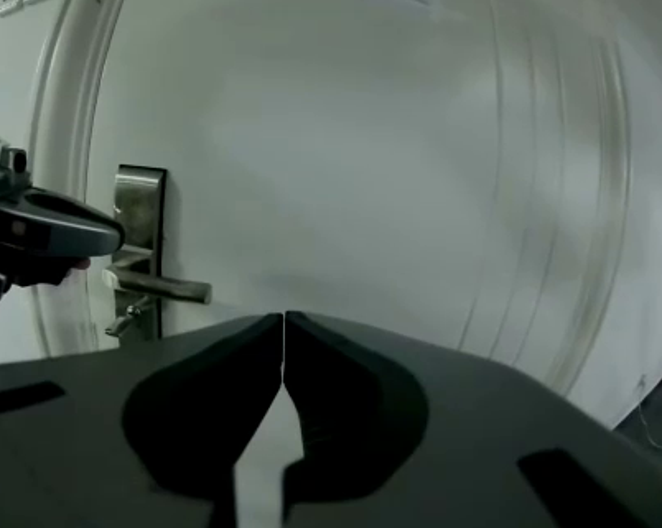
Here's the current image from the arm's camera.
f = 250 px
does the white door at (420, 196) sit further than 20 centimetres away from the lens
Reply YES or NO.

YES

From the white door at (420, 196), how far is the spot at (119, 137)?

roughly 40.2 centimetres

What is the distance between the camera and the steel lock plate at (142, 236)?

25.7 centimetres, roughly.

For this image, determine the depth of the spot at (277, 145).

It's 25.8 centimetres away.

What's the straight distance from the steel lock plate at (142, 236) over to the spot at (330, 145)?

About 26.1 centimetres.

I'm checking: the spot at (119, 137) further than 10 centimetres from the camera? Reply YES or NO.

YES

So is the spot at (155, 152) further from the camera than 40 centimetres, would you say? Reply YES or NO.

NO

